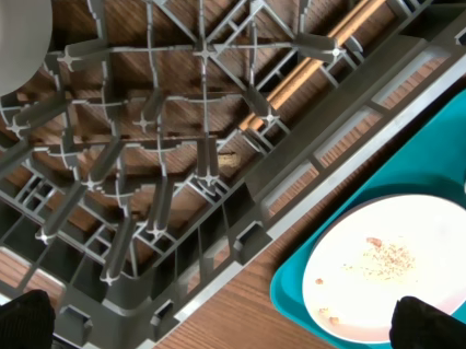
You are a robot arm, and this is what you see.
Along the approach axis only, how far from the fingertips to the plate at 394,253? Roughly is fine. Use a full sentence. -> Along where the gripper points, the separation between its tips and the plate at 394,253 is 23 centimetres.
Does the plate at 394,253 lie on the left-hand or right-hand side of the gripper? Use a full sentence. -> Measured against the claw, the plate at 394,253 lies right.
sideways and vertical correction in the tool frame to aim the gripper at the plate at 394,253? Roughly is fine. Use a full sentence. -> To center the plate at 394,253 on the tool axis, the gripper moves 18 centimetres right and 15 centimetres down.
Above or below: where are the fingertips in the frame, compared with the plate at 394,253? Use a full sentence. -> The fingertips appear below the plate at 394,253 in the frame.
